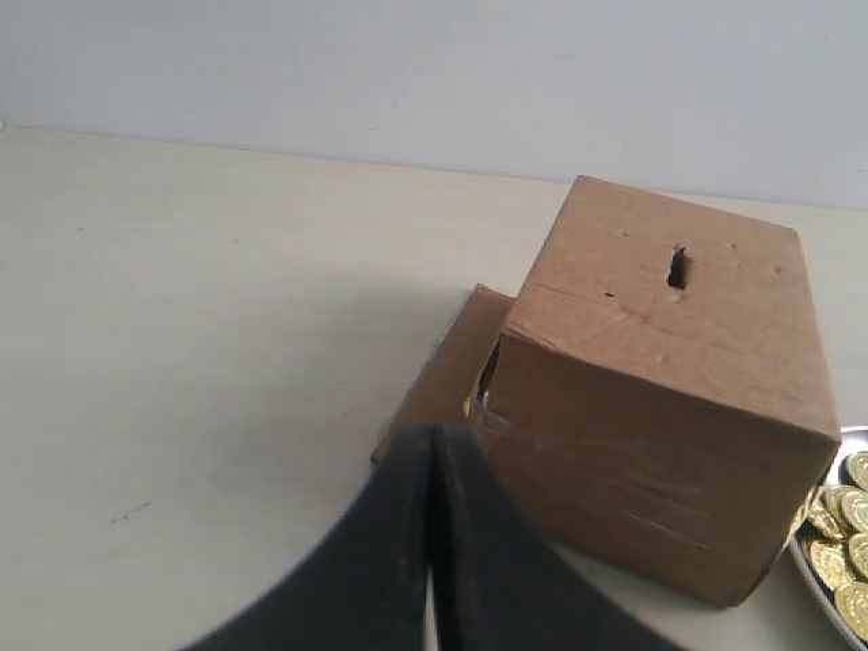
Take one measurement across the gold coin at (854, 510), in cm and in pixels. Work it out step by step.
True span: about 1.8 cm
Edge pixels: (854, 492), (854, 528)
Apparent span = 528 - 492 = 36 px
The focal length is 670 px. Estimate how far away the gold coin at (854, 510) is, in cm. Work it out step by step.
Distance = focal length * true span / apparent span = 670 * 1.8 / 36 = 33.5 cm
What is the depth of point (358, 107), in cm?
64.9
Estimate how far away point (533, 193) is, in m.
0.667
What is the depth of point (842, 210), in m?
0.718
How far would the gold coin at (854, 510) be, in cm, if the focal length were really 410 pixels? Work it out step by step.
Distance = focal length * true span / apparent span = 410 * 1.8 / 36 = 20.5 cm
